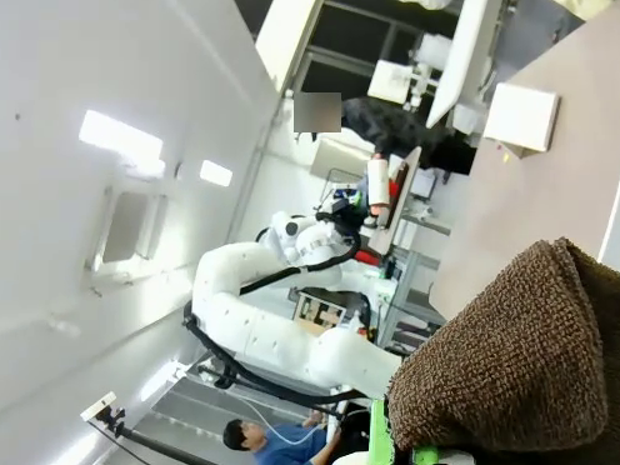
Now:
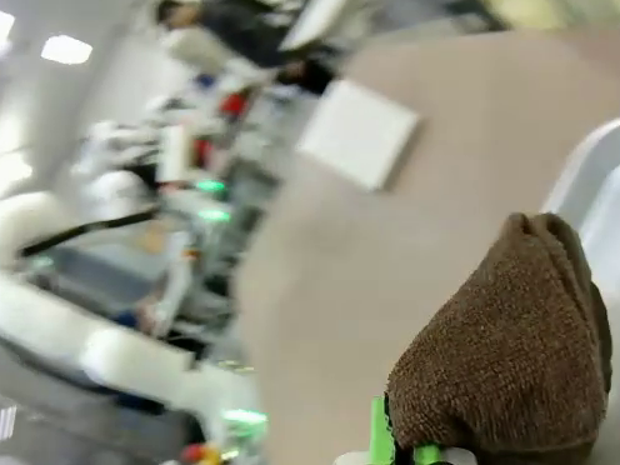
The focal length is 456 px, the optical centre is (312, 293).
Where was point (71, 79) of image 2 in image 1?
[221, 200]
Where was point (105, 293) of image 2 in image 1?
[276, 400]
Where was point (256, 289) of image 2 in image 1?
[461, 283]
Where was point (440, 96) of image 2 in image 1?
[568, 77]
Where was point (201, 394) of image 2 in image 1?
hidden
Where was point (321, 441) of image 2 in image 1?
hidden
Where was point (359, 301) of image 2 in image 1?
[556, 216]
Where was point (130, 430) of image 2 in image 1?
out of view
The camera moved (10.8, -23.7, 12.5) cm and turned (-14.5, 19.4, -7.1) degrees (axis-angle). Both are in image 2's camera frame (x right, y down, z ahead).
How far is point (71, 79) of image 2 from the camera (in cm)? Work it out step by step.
In image 1: (221, 200)
Lens distortion: too large to triangulate
Depth by eye ≈ 388.0 cm
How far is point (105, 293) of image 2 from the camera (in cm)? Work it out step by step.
In image 1: (276, 400)
Lens distortion: too large to triangulate
Depth by eye ≈ 508.6 cm
